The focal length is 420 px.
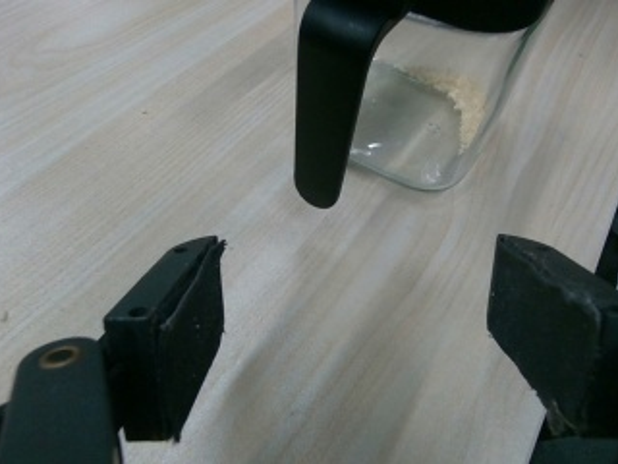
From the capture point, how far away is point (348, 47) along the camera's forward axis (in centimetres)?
9.5

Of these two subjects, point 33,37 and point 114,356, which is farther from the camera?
point 33,37

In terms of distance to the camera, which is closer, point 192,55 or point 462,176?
point 462,176

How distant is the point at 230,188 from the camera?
161 millimetres

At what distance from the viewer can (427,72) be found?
0.661ft

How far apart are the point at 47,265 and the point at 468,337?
0.458 ft

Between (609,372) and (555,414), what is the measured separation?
1.5 centimetres

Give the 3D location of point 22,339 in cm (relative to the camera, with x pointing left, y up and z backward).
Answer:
(8.6, -3.2, -12.8)

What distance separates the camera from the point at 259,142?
0.175 metres

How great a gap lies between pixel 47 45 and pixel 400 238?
196mm

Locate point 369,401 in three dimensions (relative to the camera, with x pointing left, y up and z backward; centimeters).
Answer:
(-1.8, -4.8, -11.9)

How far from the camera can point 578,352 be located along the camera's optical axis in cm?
6.7

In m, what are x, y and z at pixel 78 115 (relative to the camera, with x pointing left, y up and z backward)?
(0.098, 0.050, -0.182)

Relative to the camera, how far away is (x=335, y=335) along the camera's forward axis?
130mm

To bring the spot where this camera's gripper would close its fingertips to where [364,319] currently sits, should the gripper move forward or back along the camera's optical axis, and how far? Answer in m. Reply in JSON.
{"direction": "forward", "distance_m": 0.020}

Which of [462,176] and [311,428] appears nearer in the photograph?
[311,428]

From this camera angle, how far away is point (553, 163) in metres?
0.172

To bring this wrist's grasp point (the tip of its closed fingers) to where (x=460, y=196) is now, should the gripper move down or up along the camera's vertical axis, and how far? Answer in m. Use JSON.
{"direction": "up", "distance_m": 0.021}

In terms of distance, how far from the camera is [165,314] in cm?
7.0

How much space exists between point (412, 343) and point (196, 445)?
0.068 m

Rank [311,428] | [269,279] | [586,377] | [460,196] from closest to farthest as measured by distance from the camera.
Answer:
[586,377] < [311,428] < [269,279] < [460,196]

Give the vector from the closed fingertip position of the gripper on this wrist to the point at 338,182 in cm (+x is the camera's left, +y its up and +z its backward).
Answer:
(0.5, 2.2, -1.2)

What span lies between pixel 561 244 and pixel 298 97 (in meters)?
0.110

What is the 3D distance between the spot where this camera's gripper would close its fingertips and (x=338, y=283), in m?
0.029

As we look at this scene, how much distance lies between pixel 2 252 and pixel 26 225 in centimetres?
1.2

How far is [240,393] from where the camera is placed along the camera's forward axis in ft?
0.395

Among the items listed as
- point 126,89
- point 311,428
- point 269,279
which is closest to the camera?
point 311,428
